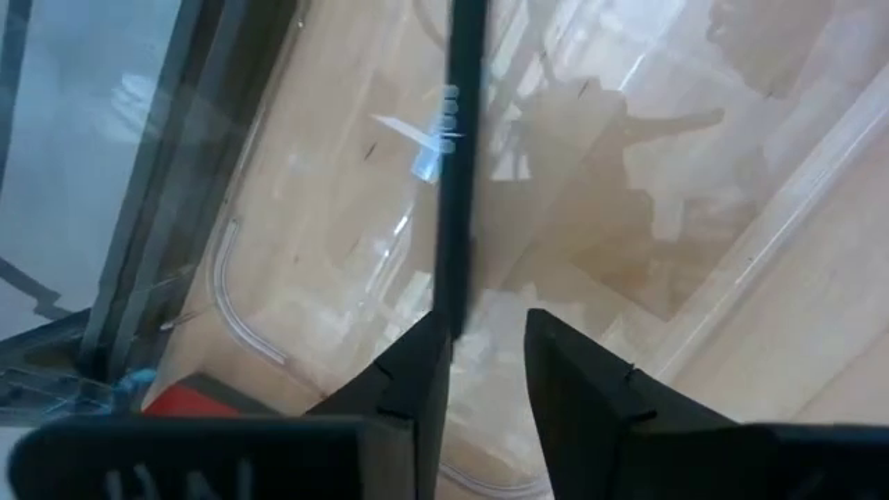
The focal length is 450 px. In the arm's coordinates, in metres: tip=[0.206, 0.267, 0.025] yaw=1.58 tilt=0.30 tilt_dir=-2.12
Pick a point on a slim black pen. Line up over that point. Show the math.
Slim black pen: pixel (456, 165)
Going straight down, the gripper lands at: (508, 295)
Error right in the picture ≈ -0.016 m
Error up in the picture ≈ 0.040 m
Picture right, in the arm's axes = (cos(yaw), sin(yaw)) = (cos(1.58), sin(1.58)) = (-0.009, 1.000)
Picture up, in the arm's axes = (-sin(yaw), cos(yaw)) = (-1.000, -0.009)
Move = error right · picture right + error up · picture up = -0.016 · (-0.009, 1.000) + 0.040 · (-1.000, -0.009) = (-0.040, -0.016) m
Target = tip + move = (0.206, 0.267) + (-0.040, -0.016) = (0.166, 0.251) m
Distance to move = √((-0.040)² + (-0.016)²) = 0.043 m
Lined up before the move (within 0.02 m)? 0.043 ≥ 0.02, so no
